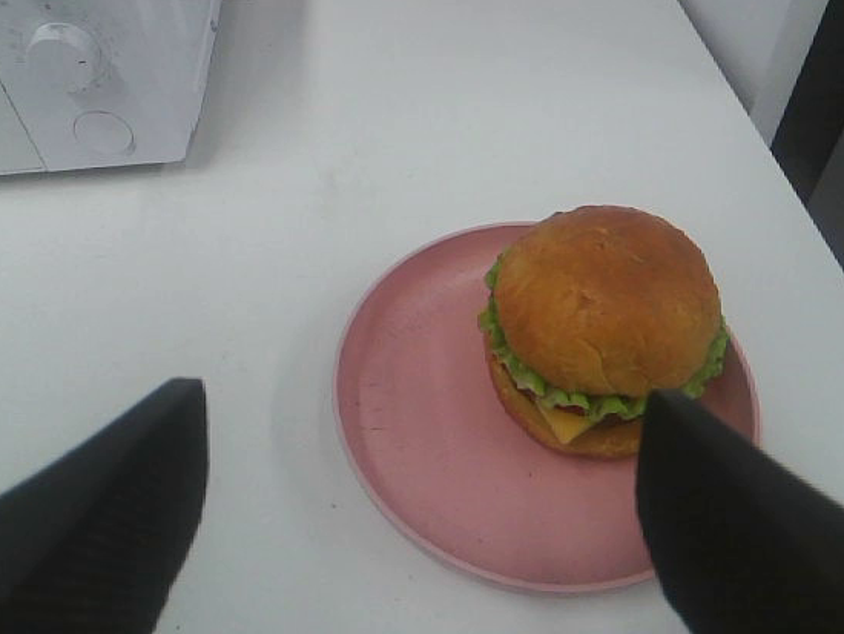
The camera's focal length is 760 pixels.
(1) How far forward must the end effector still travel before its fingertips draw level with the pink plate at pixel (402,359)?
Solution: Roughly 0.265 m.
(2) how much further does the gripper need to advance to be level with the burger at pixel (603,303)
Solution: Roughly 0.191 m.
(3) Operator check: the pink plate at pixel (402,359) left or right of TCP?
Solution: Left.
